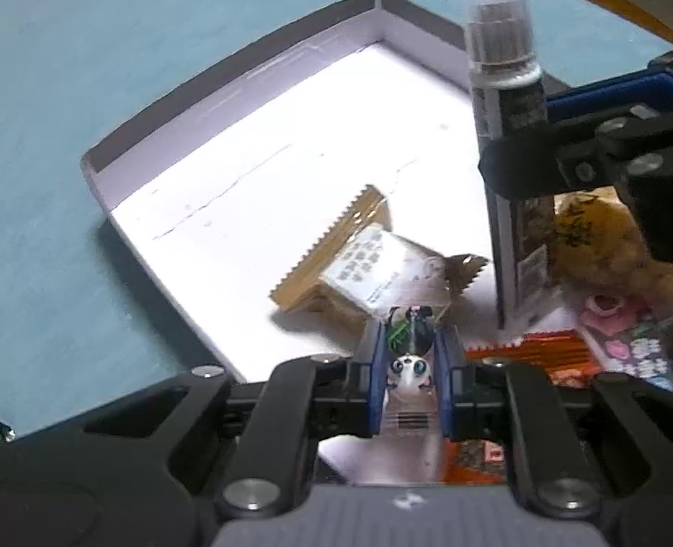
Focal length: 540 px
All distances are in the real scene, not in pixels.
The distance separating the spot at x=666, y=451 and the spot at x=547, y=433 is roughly 1.9cm.
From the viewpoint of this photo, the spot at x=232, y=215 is 23.4cm away.
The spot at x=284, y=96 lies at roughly 27.2cm from the camera.
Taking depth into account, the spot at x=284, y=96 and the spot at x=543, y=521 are 25.6cm apart.
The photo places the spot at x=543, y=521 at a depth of 5.4cm.
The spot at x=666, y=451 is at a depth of 6.1cm.
